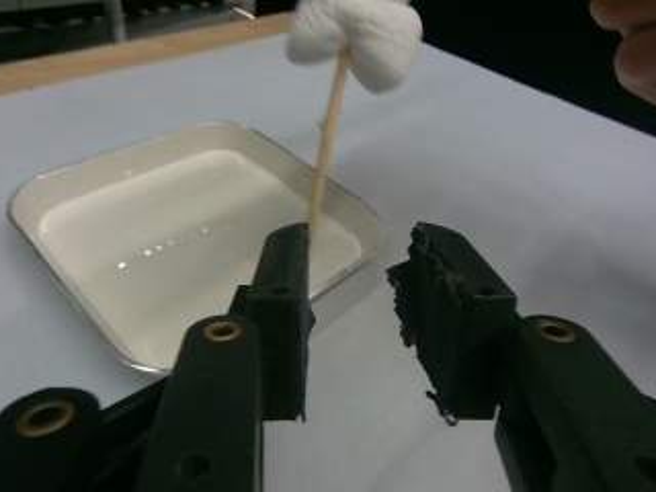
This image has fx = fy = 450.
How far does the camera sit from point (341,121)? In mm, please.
Approx. 356mm
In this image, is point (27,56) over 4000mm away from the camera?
No
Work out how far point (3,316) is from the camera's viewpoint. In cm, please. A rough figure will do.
Approx. 19cm
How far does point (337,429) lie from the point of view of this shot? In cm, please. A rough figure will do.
Approx. 18cm
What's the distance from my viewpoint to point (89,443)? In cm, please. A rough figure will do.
Approx. 5cm
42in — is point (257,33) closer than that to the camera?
Yes
